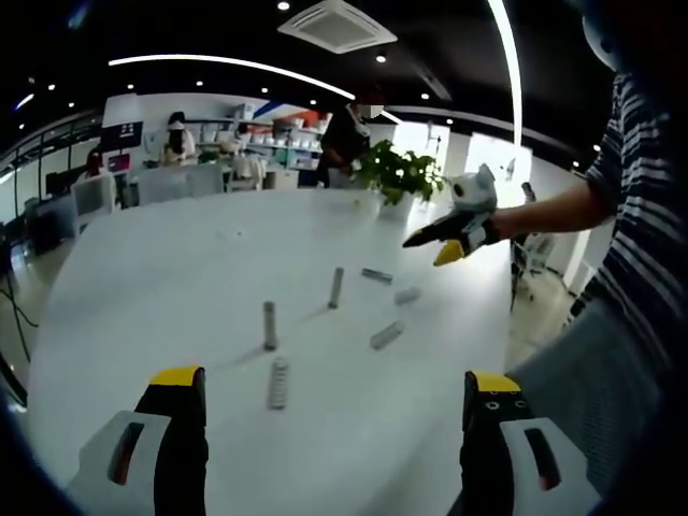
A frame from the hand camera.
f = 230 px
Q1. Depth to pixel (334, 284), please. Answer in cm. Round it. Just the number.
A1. 30

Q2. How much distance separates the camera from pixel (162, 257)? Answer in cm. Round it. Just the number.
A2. 35

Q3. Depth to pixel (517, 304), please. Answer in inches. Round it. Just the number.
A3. 86

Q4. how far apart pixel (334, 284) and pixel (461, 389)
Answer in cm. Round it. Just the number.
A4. 21

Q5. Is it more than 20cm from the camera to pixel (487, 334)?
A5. yes

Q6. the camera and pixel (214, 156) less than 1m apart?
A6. no

